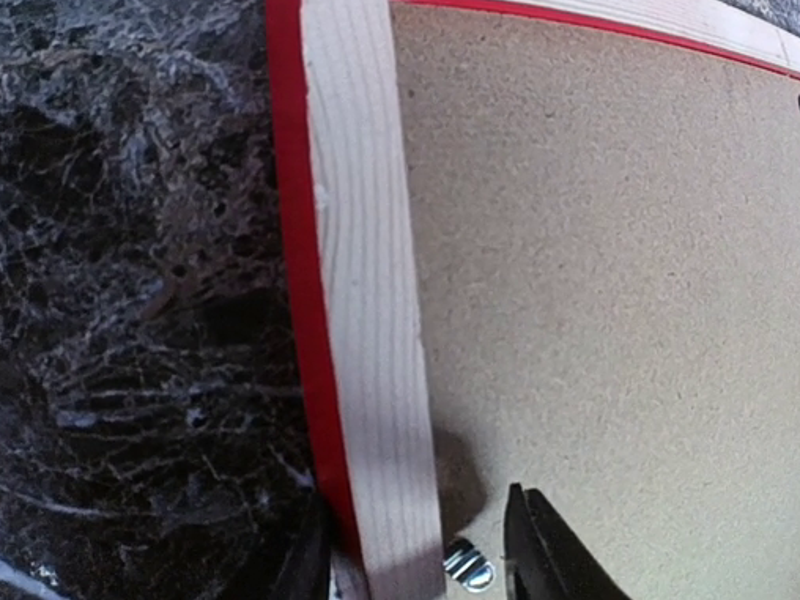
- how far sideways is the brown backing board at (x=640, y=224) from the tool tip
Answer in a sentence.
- The lateral offset of the brown backing board at (x=640, y=224) from the gripper fingertips is 5.9 cm right.
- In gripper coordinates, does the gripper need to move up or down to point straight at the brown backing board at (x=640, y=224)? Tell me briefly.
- The gripper should go up.
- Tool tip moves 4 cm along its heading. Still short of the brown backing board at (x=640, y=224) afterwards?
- Yep.
